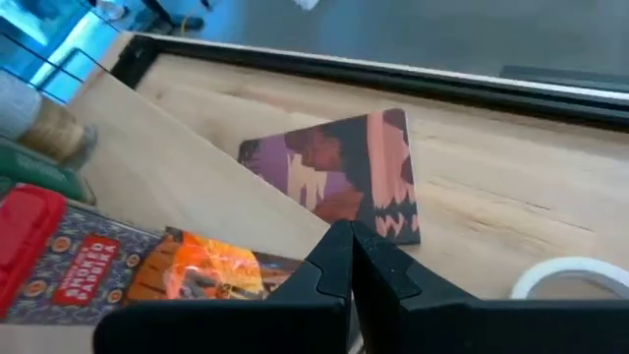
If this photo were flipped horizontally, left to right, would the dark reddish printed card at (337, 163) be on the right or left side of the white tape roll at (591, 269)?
right
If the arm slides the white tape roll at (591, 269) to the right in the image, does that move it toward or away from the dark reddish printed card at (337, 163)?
away from
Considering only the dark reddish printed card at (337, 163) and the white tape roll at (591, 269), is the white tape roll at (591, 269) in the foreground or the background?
the foreground
